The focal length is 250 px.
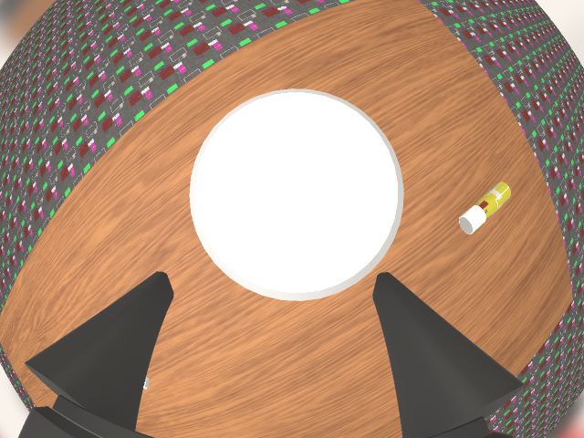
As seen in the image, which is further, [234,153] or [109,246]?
[109,246]

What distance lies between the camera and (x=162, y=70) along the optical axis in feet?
3.698

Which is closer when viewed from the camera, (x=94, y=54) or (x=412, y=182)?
(x=412, y=182)

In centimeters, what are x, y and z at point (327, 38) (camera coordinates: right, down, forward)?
(3.3, -17.1, 18.7)

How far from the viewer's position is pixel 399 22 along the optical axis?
18.7cm

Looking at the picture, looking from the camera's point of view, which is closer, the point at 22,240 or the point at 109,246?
the point at 109,246

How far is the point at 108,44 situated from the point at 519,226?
2.328 metres

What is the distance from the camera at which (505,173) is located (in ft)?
0.597

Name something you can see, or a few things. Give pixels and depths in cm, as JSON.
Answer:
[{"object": "can", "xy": [297, 194], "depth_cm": 7.5}, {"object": "battery", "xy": [484, 208], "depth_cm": 16.4}]

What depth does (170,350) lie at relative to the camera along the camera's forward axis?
18.4 cm

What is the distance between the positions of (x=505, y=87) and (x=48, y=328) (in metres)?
2.320

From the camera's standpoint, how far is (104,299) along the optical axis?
0.611 feet

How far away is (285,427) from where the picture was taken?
0.593ft

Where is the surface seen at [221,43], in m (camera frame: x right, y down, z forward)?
(-0.409, -1.016, 1.124)

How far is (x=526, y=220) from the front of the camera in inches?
7.10

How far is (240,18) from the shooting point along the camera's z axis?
112.6 centimetres

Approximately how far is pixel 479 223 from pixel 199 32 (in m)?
1.672

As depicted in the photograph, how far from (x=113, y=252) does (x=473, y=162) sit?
1.144 ft
